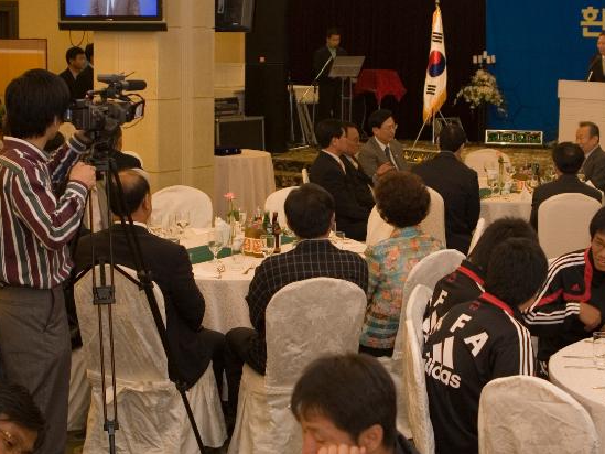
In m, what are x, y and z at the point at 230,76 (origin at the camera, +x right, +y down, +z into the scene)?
(-0.97, -2.05, 15.11)

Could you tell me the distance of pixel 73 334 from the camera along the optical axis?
5495 mm

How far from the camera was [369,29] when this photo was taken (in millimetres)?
19555

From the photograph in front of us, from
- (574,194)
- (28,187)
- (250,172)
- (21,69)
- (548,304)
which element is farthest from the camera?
(21,69)

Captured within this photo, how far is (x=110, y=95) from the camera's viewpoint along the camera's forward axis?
4.02 metres

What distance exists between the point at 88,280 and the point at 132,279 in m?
0.24

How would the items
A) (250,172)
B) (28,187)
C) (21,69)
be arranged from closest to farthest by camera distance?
(28,187) → (250,172) → (21,69)

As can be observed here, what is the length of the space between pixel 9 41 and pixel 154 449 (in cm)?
1002

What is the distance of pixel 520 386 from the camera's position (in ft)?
10.4

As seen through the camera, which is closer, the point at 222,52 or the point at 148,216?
the point at 148,216

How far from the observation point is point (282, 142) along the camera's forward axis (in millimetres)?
15260

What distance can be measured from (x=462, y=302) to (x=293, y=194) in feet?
4.05

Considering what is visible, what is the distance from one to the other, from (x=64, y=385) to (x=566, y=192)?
13.3 feet

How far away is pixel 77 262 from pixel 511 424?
235cm

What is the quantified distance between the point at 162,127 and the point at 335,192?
2.40 meters

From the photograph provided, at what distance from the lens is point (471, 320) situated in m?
3.56

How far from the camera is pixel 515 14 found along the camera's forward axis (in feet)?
58.8

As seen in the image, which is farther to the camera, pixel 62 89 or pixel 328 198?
pixel 328 198

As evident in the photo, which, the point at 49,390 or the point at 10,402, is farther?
the point at 49,390

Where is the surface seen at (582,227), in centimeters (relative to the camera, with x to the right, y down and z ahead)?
(179, 1, 701)

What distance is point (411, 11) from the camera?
1911cm

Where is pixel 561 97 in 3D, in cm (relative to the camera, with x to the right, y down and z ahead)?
(326, -162, 1372)

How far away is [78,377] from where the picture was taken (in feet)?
18.3
